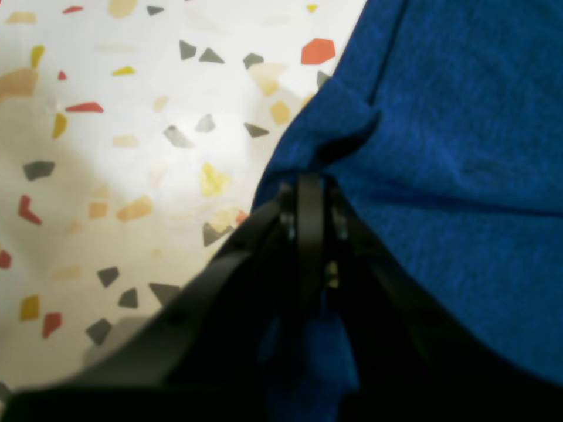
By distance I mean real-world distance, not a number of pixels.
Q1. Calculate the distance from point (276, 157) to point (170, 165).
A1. Roughly 42 mm

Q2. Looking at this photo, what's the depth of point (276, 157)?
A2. Roughly 131 mm

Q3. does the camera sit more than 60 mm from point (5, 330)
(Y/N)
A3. Y

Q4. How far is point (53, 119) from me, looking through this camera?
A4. Roughly 139 mm

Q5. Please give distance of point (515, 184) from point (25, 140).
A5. Roughly 202 mm

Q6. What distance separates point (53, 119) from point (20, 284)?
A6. Roughly 67 mm

